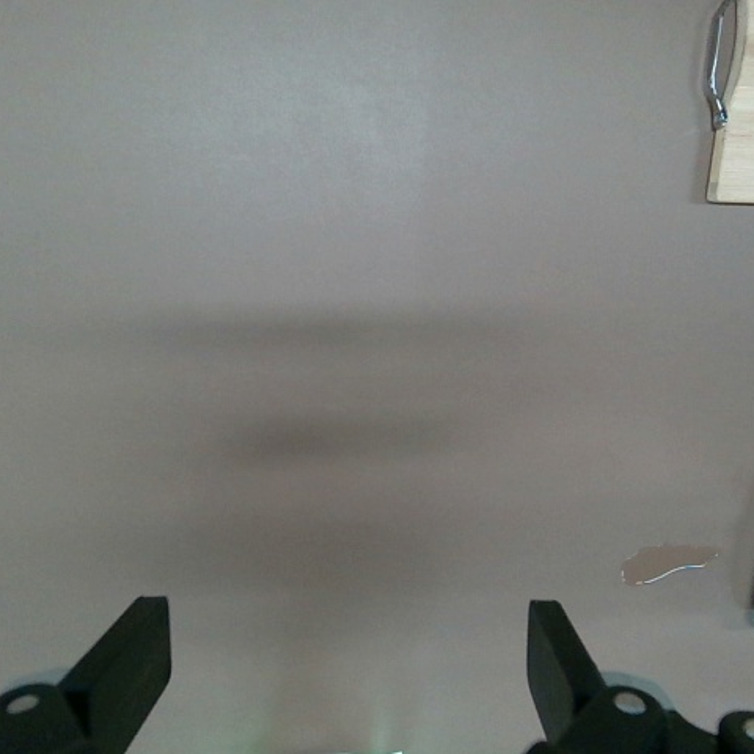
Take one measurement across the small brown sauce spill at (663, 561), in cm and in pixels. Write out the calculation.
Physical span ≈ 10.4 cm
Opposite edges: (622, 572), (717, 548)
Span in the image = √((717 - 622)² + (572 - 548)²) = 98 px
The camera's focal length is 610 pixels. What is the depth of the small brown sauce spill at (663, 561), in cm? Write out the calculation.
Depth = focal length × physical span / span in the image = 610 × 10.4 / 98 = 64.7 cm
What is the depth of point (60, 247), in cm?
50.0
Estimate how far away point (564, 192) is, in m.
0.525
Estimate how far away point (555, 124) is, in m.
0.509
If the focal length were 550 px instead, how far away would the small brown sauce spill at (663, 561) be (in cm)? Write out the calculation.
Depth = focal length × physical span / span in the image = 550 × 10.4 / 98 = 58.4 cm
